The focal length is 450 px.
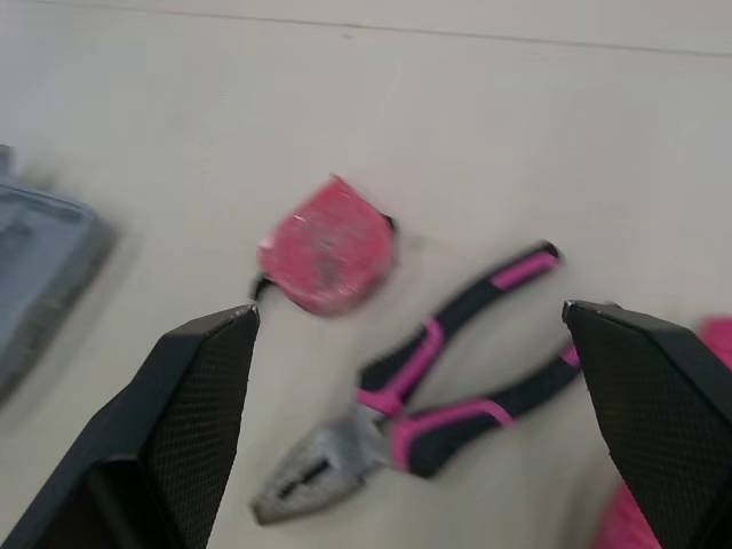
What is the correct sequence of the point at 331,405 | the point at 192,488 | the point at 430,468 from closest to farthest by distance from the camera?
1. the point at 192,488
2. the point at 430,468
3. the point at 331,405

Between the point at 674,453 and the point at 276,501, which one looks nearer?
the point at 674,453

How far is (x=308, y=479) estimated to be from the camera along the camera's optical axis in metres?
0.17

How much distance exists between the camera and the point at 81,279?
0.24 meters

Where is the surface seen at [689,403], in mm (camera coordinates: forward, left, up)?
(63, -46, -18)

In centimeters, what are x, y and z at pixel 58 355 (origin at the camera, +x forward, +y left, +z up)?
(23.2, 16.3, -4.1)

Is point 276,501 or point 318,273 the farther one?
point 318,273

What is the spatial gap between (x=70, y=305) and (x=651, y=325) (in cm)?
27.1

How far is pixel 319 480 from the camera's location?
0.547 feet

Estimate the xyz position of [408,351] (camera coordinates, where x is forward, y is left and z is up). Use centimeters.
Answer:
(17.4, -1.5, -2.9)

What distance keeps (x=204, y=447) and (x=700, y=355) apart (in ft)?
0.26

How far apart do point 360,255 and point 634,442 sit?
5.64 inches

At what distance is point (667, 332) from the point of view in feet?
0.24

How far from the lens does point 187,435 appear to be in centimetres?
6.4

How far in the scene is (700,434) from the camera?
6.2 centimetres

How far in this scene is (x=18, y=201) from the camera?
0.953 ft

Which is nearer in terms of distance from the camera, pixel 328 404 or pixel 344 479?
pixel 344 479

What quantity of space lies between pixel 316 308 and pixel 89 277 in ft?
0.47

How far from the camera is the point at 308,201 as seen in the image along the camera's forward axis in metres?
0.22

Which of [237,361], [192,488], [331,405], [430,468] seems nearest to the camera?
[192,488]

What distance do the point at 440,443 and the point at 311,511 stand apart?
0.188 feet

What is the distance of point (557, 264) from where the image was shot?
197 mm
